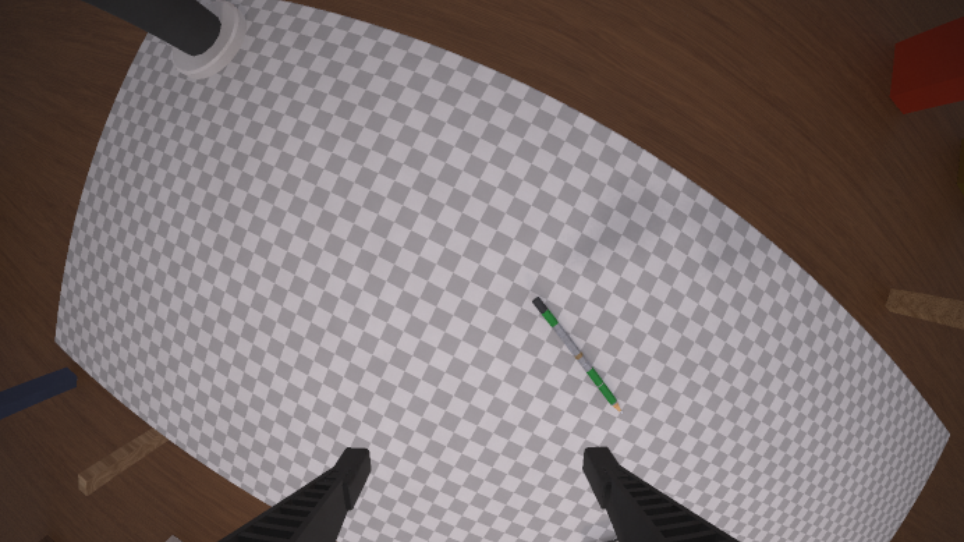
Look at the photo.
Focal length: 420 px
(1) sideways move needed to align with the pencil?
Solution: Right by 87 mm.
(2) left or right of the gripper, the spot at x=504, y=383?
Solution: Right.
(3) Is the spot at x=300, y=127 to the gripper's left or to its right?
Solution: Left.
